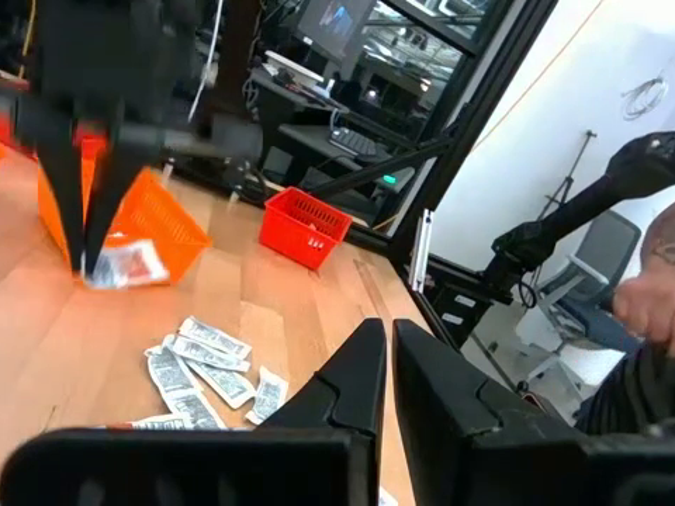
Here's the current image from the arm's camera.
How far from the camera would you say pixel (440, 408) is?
roughly 67 mm
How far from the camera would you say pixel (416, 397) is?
roughly 80 mm
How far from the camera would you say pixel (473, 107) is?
roughly 678 mm
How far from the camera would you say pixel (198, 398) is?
roughly 327 mm
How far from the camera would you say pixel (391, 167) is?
roughly 795 mm
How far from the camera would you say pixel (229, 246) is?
roughly 590 mm
